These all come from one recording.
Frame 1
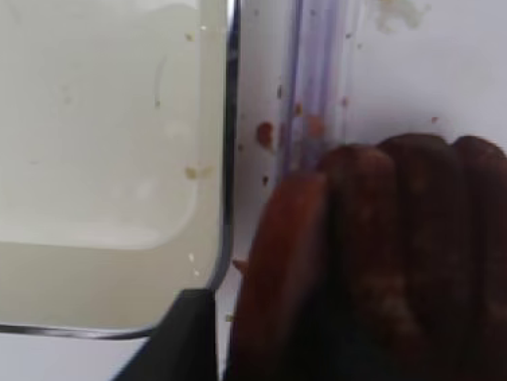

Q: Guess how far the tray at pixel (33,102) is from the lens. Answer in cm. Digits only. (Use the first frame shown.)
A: 16.2
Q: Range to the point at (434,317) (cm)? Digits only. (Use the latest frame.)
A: 11.8
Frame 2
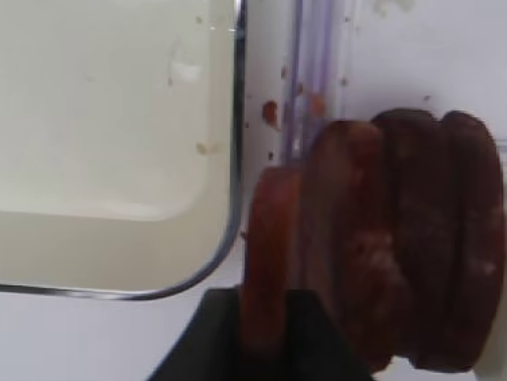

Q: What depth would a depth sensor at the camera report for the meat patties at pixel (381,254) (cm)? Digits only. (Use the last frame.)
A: 12.9
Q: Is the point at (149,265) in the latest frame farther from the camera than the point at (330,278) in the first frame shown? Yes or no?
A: yes
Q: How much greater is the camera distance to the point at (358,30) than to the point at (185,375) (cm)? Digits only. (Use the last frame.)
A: 7.6
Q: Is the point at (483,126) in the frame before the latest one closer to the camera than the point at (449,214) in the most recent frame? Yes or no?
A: no
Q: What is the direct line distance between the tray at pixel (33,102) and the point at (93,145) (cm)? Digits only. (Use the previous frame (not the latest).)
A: 1.8
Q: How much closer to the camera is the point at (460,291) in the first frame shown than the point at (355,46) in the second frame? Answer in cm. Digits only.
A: 4.9
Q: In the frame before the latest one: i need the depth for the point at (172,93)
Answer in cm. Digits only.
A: 15.9
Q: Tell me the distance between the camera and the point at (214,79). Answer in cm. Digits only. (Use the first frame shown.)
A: 15.6
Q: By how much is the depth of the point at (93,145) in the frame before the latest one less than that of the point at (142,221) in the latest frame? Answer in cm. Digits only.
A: 2.6
